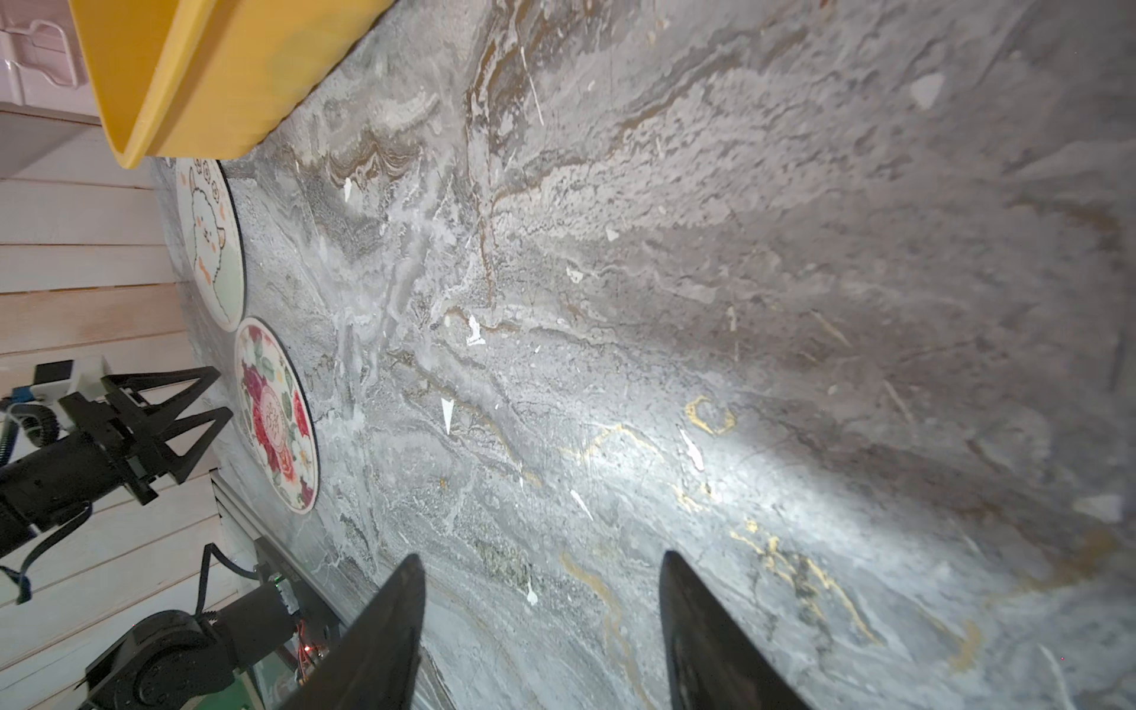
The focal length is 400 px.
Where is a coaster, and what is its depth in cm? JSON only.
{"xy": [274, 403], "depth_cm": 37.1}
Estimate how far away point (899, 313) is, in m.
0.092
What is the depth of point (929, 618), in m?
0.100
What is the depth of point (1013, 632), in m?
0.091
